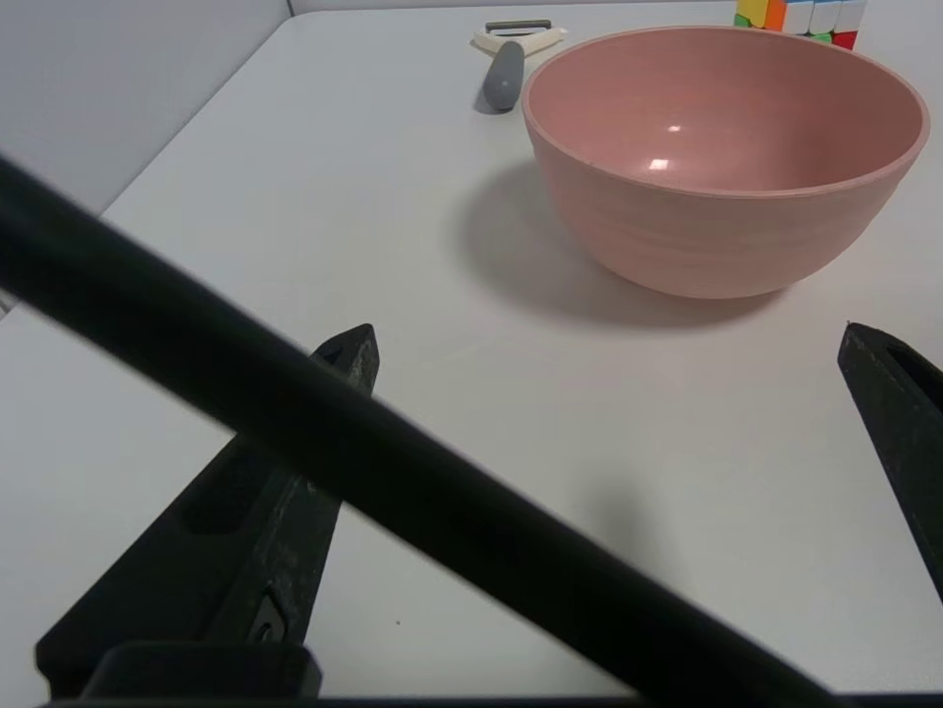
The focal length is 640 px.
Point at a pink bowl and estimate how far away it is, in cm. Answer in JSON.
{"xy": [727, 139], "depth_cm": 30.8}
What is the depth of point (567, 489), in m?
0.20
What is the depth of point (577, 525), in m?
0.20
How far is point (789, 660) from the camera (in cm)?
16.5
